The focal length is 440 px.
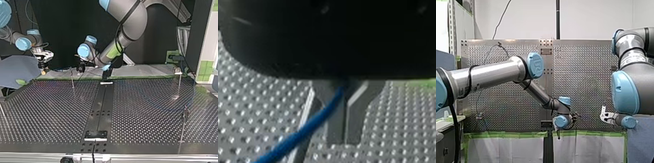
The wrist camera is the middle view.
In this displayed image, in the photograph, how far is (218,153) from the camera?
0.292 meters

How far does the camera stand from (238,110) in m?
0.363

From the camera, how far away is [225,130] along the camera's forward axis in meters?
0.323

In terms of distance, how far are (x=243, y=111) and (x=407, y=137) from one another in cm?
15.9

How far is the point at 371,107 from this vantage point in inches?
18.29

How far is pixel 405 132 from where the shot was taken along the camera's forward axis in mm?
428

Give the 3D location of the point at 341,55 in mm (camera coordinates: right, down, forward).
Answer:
(3, -5, 87)

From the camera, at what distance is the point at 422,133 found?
1.453 ft

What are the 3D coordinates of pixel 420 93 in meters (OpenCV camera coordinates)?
(0.122, 0.015, 0.574)

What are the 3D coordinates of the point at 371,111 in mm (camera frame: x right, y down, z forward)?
(46, 31, 453)

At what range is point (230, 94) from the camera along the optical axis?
1.274 ft

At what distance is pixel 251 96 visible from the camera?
0.400 metres

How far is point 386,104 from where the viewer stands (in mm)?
490
